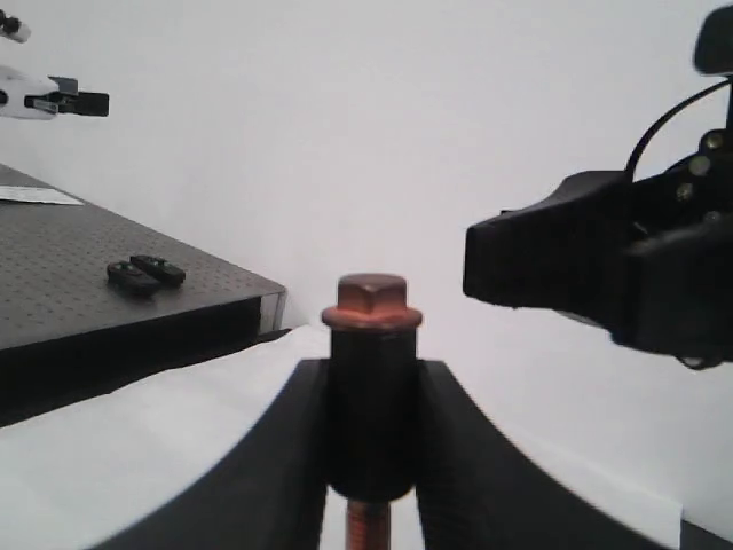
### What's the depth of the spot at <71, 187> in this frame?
121.0 centimeters.

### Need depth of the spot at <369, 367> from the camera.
10.3 centimeters.

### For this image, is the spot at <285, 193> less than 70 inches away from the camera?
Yes.

